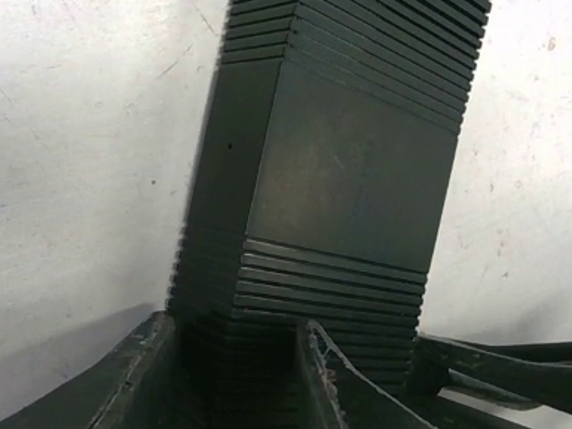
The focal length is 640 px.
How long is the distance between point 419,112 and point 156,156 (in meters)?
0.066

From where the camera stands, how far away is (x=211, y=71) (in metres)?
0.158

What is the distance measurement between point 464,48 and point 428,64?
0.015 m

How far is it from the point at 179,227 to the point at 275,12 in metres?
0.055

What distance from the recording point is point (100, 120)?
14.1 cm

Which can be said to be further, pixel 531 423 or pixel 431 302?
pixel 531 423

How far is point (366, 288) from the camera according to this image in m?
0.162

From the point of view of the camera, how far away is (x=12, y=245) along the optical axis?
0.132 meters

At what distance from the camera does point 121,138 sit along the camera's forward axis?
145 mm

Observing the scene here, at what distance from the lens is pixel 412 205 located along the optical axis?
0.168 m

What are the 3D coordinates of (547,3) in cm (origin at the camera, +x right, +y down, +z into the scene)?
(9.6, -7.7, 24.5)

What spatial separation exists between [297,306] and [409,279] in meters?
0.037

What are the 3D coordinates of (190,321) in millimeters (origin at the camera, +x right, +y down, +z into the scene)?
(-22, 25, 148)

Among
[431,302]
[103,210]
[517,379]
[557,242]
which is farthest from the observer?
[557,242]

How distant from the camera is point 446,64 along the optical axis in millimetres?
169

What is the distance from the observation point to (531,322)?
267mm

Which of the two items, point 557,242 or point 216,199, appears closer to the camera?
point 216,199

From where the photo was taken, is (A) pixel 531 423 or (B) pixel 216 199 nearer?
(B) pixel 216 199

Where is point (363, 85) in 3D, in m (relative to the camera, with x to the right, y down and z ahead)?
(0.018, -0.030, 0.153)

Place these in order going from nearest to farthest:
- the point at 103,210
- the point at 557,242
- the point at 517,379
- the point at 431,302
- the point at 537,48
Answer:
the point at 103,210
the point at 517,379
the point at 431,302
the point at 537,48
the point at 557,242

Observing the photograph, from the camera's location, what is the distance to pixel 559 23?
25.2cm
